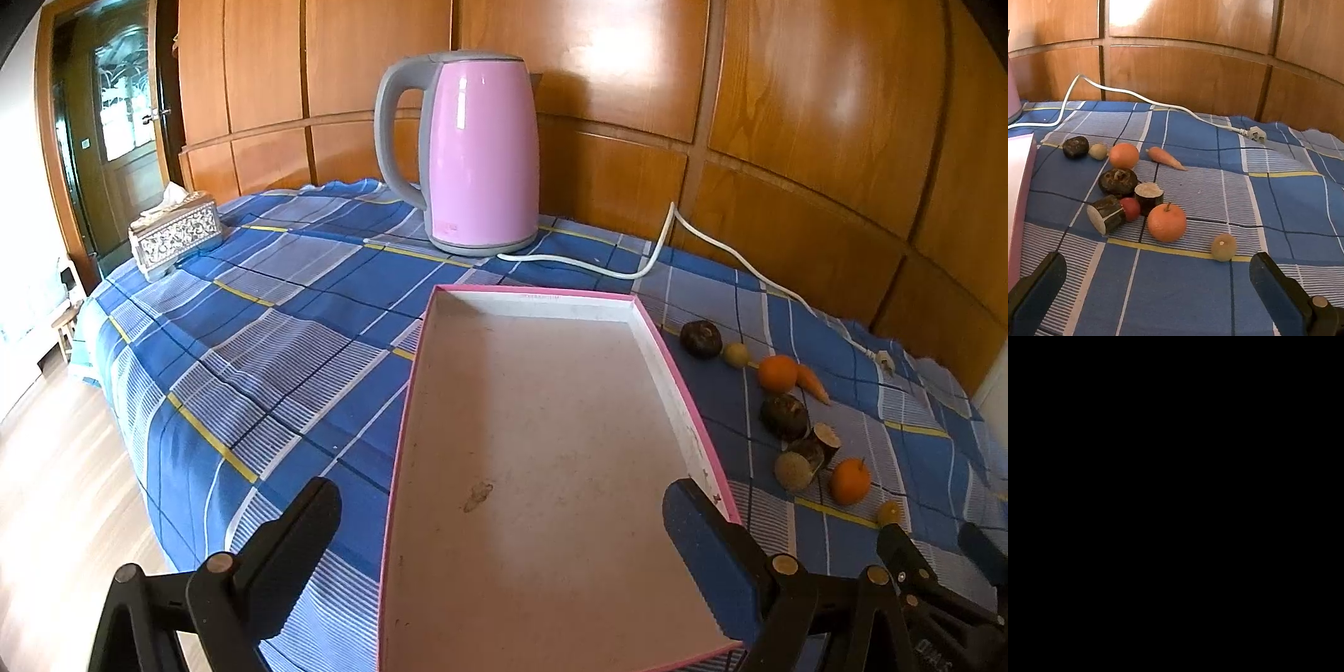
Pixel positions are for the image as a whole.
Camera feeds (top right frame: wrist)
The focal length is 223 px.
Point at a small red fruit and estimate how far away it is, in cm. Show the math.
Pixel: (1131, 208)
Edges: (1127, 197), (1135, 220)
Span in pixels = √((1135 - 1127)² + (220 - 197)²) = 24 px
Physical span ≈ 2.5 cm
Depth = focal length × physical span / span in pixels = 223 × 2.5 / 24 = 23.2 cm
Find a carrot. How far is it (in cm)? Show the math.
Pixel: (1165, 157)
Edges: (1147, 151), (1181, 164)
Span in pixels = √((1181 - 1147)² + (164 - 151)²) = 36 px
Physical span ≈ 5.3 cm
Depth = focal length × physical span / span in pixels = 223 × 5.3 / 36 = 32.8 cm
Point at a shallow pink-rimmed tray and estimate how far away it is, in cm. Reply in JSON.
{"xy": [1026, 184], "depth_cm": 23.7}
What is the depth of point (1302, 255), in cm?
20.6
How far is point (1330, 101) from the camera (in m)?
0.408
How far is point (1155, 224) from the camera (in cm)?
20.3
